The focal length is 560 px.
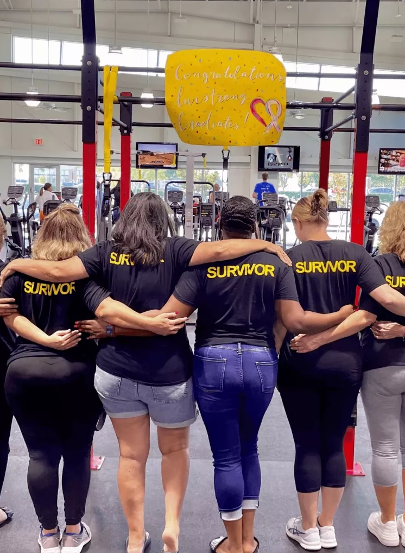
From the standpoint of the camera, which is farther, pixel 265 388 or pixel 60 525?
pixel 60 525

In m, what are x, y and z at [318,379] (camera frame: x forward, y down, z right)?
(2.41, 0.44, 0.50)

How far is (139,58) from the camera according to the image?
15.5 m

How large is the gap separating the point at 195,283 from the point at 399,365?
97 cm

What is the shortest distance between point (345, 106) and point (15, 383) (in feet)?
8.35

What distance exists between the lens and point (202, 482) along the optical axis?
3.19 m

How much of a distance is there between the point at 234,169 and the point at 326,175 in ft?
39.5

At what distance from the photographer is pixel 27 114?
15.7m

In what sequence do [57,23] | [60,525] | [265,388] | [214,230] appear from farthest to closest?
[57,23]
[214,230]
[60,525]
[265,388]

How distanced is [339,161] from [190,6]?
590 centimetres

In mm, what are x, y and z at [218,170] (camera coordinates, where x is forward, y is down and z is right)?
(16320, -3109, 473)

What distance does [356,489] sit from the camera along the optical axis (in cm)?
311

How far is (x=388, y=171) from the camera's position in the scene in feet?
23.3

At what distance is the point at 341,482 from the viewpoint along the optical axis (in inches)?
98.9

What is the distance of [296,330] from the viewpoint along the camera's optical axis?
235cm

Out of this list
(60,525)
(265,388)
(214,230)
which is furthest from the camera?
(214,230)

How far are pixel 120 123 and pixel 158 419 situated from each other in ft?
8.14

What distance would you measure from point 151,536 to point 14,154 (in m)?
15.2

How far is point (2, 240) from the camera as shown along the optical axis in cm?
255

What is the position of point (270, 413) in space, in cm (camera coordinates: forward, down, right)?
(429, 104, 52)

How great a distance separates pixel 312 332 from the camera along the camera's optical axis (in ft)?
7.85

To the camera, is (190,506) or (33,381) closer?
(33,381)

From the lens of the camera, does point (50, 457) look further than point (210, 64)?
No
